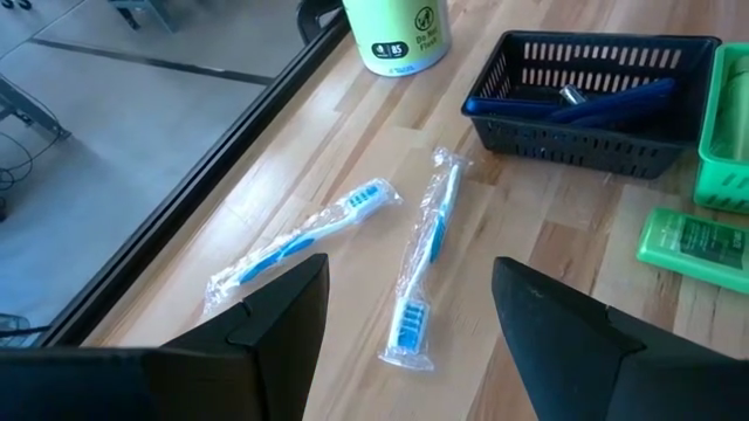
By how much should the gripper move forward to bring its tips level with the small green bottle at (695, 246) (cm)?

11.0 centimeters.

Estimate how far the small green bottle at (695, 246) sits to the left or right of the gripper tips. (Unit: cm)

Right by 18.1 centimeters.

Which way is the green basket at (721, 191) from the gripper, left or right?

Right.

Looking down the gripper's axis, how far ahead of the tips is the green basket (cm)?

13.3 centimeters.

